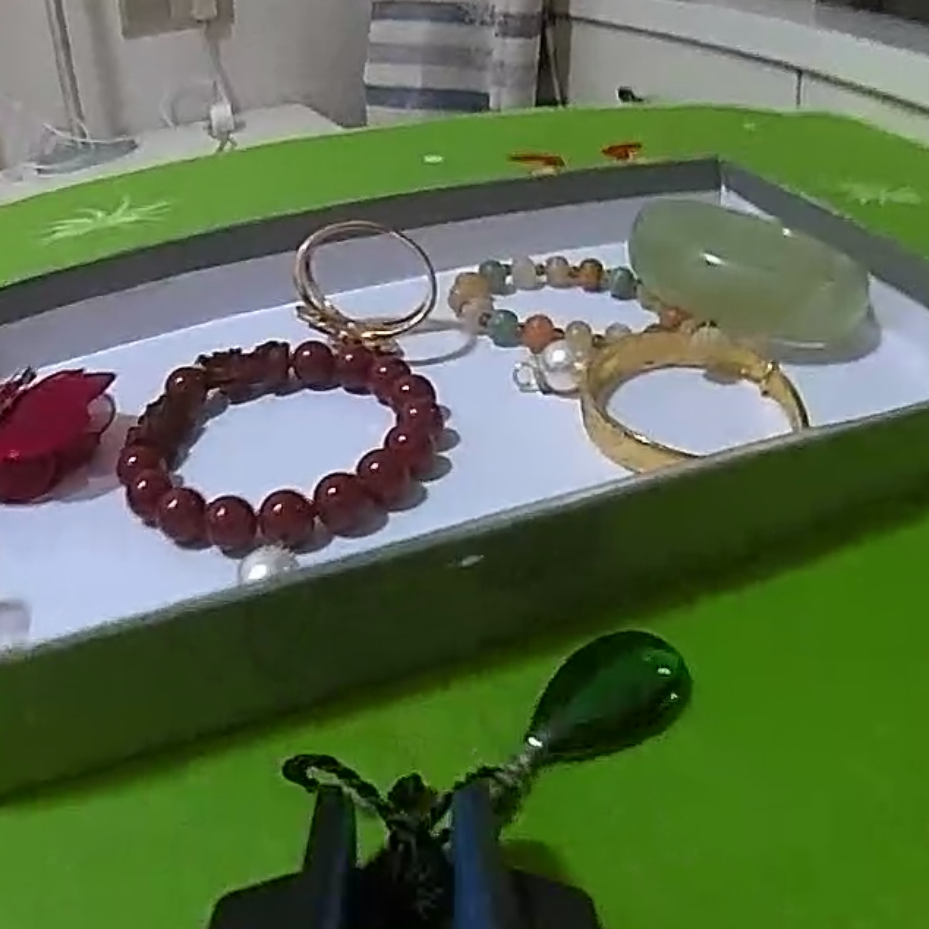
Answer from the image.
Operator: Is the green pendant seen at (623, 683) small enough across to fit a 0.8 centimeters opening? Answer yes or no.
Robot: no
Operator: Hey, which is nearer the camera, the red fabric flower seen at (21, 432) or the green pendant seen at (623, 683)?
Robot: the green pendant
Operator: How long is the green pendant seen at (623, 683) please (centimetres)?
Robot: around 3 centimeters
